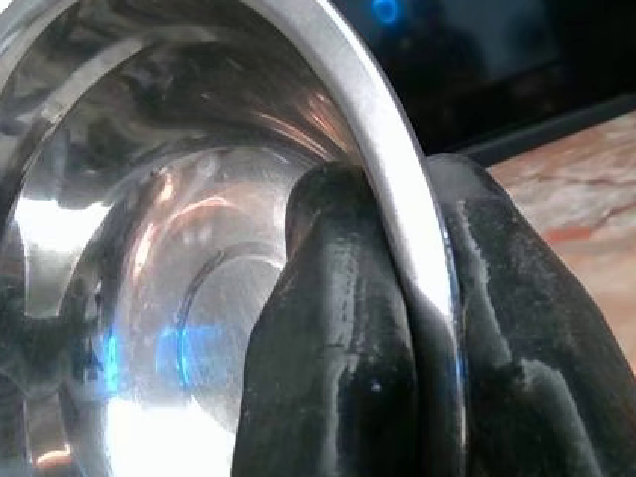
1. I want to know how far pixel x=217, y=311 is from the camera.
around 142 millimetres
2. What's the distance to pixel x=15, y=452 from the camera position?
around 153 millimetres
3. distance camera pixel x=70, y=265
around 157 millimetres
